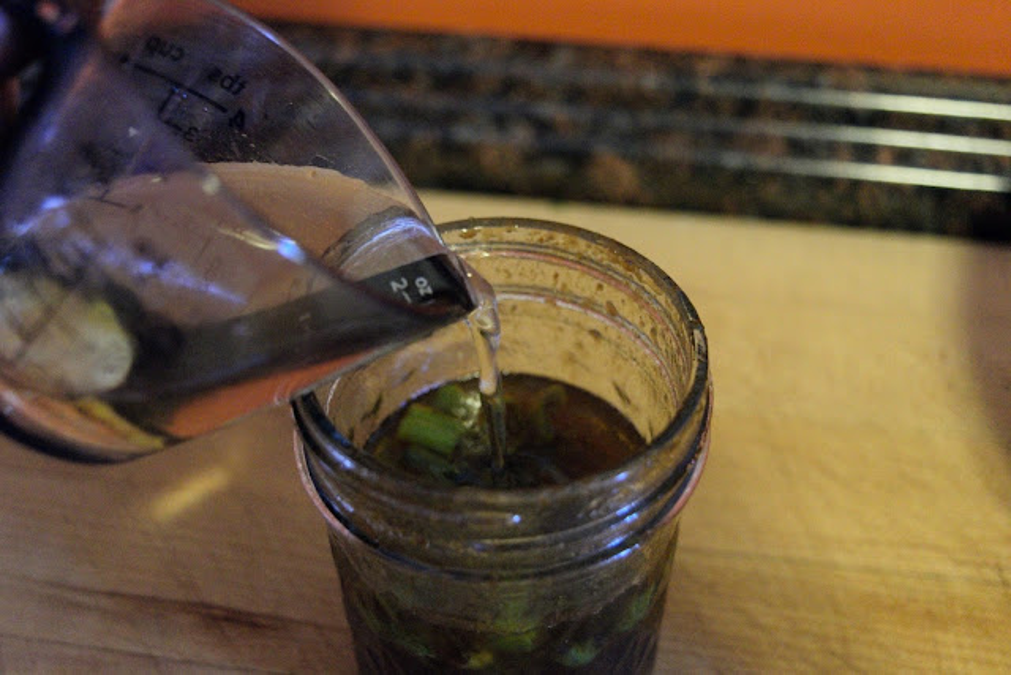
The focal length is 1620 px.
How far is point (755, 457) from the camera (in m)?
0.358
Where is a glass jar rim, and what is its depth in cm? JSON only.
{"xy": [567, 490], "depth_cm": 25.8}
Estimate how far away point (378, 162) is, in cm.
28.9
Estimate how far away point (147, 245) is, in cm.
25.2
